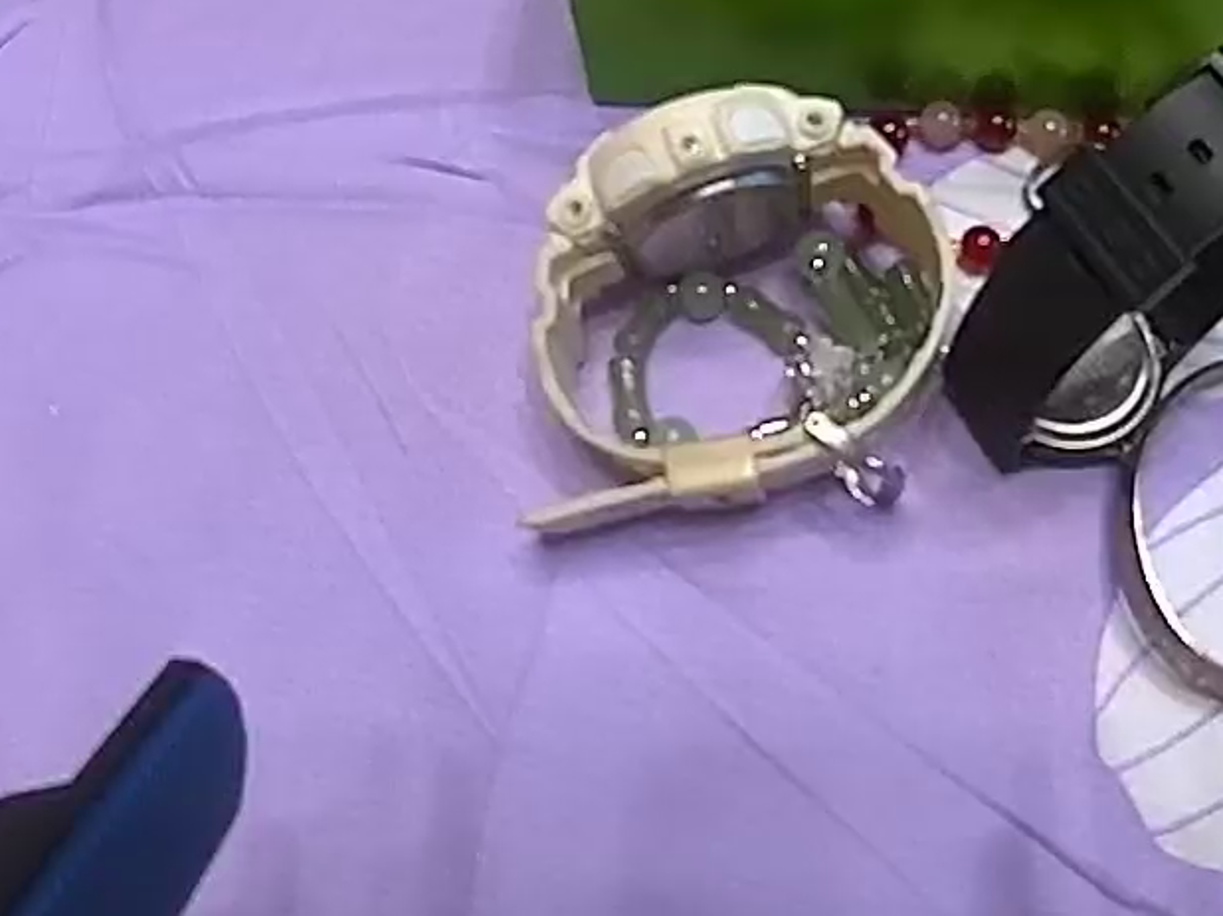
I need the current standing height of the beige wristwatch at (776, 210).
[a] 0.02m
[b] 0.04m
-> b
